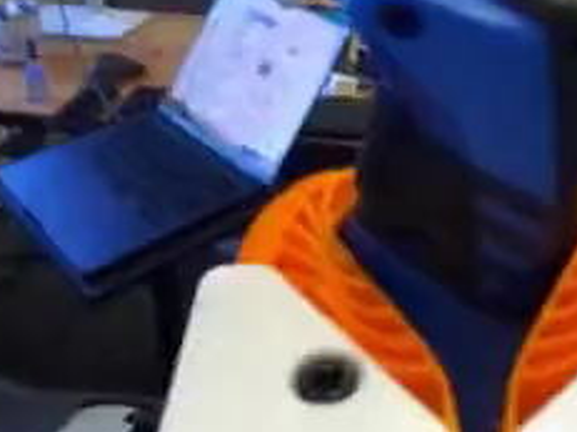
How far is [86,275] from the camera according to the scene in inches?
39.77

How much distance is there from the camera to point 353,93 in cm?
164.5

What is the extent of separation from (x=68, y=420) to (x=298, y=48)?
74.4cm

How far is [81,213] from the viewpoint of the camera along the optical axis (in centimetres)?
111.5

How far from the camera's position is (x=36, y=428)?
0.474 meters

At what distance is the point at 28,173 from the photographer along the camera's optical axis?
47.76 inches

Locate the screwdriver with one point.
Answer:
[468, 113]

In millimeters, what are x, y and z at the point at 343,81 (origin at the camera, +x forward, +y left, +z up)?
(1701, -102, 252)

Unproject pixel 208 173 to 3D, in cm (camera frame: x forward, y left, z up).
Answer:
(116.7, 9.5, 5.4)

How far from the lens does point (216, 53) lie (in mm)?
1265

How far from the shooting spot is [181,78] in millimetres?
1310

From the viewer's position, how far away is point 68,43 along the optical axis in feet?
6.376
